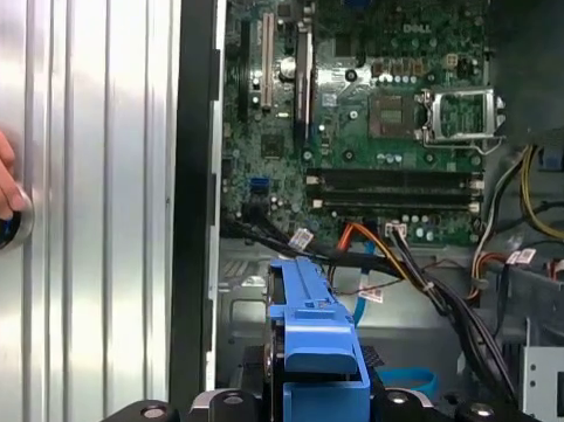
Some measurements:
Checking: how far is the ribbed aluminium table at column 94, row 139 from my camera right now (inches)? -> 17.7 in
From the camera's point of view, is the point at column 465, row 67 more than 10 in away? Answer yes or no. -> yes
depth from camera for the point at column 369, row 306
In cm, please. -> 43.8 cm
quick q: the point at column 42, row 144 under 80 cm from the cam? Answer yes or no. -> yes
